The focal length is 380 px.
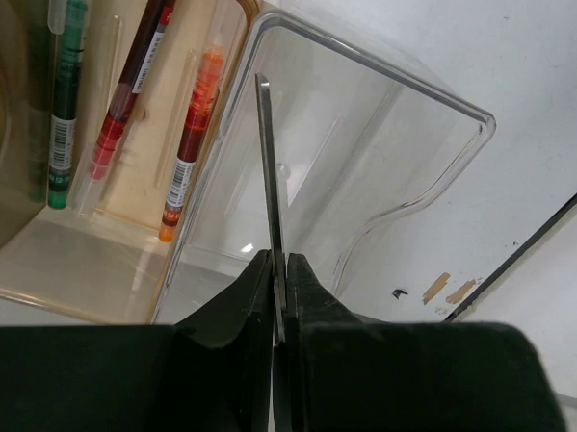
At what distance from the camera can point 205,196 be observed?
210 mm

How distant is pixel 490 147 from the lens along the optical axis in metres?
0.187

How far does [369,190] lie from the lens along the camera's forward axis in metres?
0.204

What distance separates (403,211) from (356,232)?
29mm

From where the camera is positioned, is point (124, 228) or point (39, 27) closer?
point (39, 27)

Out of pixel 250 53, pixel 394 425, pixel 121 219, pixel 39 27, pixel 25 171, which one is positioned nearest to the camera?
pixel 394 425

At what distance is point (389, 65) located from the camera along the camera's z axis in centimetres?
10.2

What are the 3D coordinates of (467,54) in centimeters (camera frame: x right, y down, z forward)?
(7.8, -7.0, 16.1)

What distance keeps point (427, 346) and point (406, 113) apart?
16.4 centimetres

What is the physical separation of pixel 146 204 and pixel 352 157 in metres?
0.117

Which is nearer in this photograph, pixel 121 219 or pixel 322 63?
pixel 322 63

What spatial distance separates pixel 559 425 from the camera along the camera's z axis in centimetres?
2.9

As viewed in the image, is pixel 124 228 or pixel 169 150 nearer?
pixel 169 150

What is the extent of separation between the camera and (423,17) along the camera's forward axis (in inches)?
6.04

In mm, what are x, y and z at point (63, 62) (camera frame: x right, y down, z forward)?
(-95, -65, 160)

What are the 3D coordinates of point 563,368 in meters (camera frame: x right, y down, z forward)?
(0.224, 0.124, 0.296)

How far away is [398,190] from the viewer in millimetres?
204

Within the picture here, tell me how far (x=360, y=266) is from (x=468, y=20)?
0.478 feet

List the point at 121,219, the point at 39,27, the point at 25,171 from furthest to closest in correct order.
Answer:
the point at 121,219 > the point at 25,171 > the point at 39,27

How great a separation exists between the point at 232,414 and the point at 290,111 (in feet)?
0.467

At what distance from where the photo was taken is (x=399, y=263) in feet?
0.778

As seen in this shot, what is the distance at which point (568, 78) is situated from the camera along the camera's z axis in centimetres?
16.5

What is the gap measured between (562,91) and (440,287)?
0.135 m
